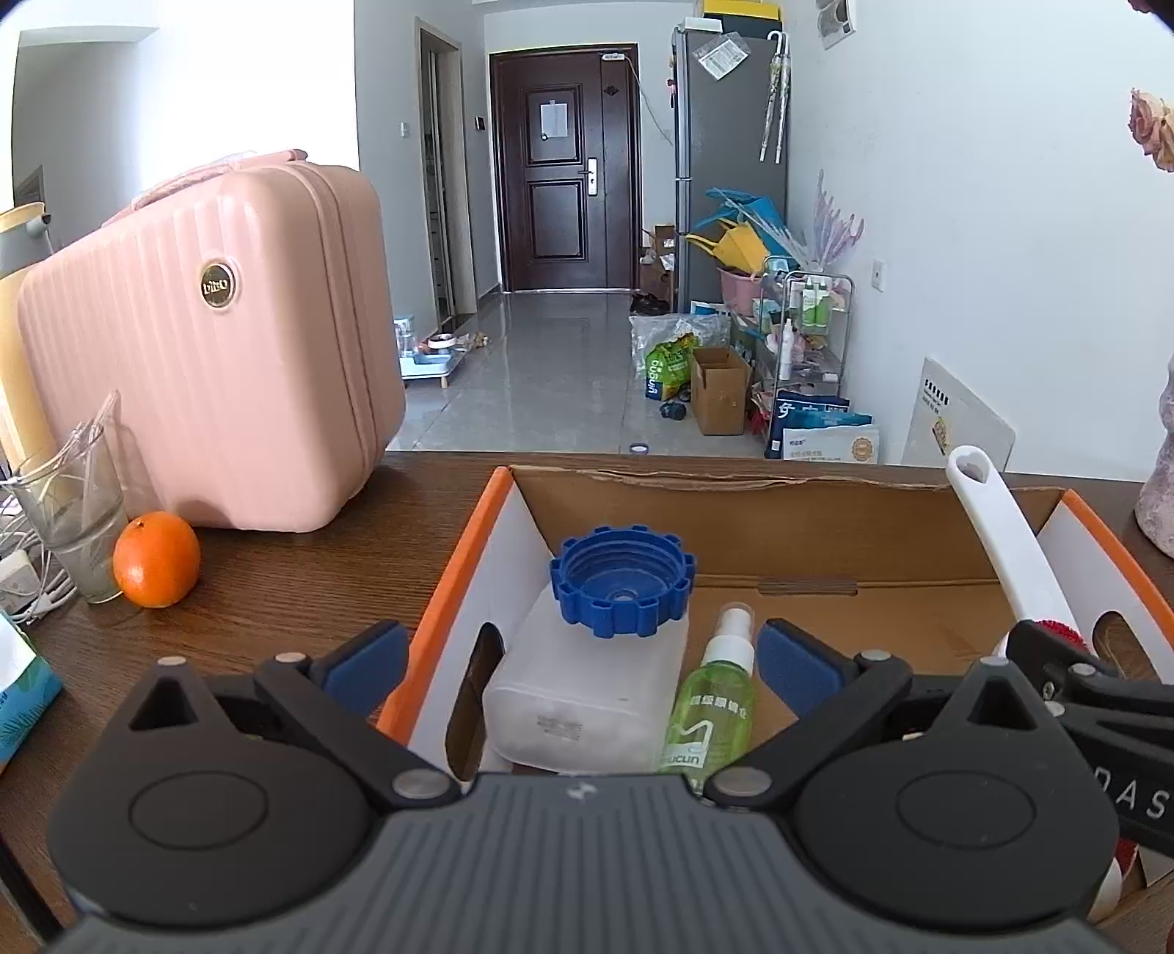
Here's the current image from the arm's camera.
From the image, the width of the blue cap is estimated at 0.051 m.
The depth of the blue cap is 0.205 m.
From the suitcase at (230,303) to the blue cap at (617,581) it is 0.246 m.
